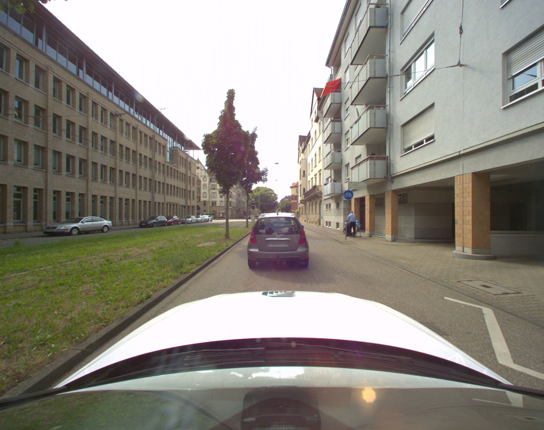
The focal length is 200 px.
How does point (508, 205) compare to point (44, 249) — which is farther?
point (508, 205)

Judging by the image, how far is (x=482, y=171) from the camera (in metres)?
6.52

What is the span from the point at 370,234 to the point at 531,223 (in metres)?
7.38

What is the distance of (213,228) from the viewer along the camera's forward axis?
21889 millimetres

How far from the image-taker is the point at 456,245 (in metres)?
7.12

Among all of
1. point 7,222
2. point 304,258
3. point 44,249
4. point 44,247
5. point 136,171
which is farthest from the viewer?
point 136,171

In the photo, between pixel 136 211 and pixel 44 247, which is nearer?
pixel 44 247

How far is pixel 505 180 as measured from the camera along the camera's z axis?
9003 mm

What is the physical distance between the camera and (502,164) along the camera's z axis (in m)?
5.71

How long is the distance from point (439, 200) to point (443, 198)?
245mm

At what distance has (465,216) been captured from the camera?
22.3ft

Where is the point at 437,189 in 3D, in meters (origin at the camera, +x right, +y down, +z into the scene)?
(8.90, -1.32, 11.21)

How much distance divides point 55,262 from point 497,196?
19724mm

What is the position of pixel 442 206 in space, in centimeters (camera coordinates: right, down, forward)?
(913, -37, 1118)

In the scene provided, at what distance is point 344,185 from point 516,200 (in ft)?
34.1

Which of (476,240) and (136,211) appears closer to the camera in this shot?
(476,240)

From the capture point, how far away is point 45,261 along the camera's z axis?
244 inches

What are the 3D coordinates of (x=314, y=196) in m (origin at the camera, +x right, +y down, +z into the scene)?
(5.72, -2.55, 30.24)

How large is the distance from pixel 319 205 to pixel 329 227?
6239mm

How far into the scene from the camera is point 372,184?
13.3 meters

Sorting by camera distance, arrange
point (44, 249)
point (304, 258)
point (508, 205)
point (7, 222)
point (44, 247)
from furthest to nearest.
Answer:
point (7, 222), point (508, 205), point (44, 247), point (44, 249), point (304, 258)

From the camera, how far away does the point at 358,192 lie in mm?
15356

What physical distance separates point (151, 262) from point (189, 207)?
44376 millimetres
